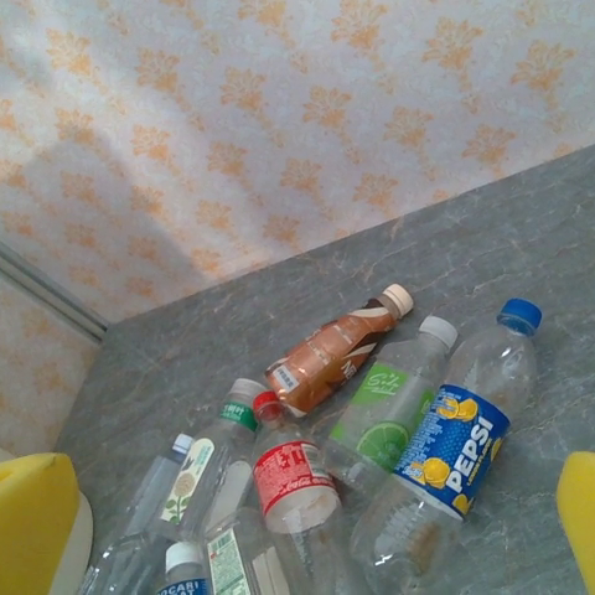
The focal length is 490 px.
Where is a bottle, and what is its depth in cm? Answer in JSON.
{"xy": [404, 536], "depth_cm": 31.5}
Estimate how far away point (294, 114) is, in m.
0.547
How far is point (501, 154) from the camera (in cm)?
55.5
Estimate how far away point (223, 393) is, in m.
0.579
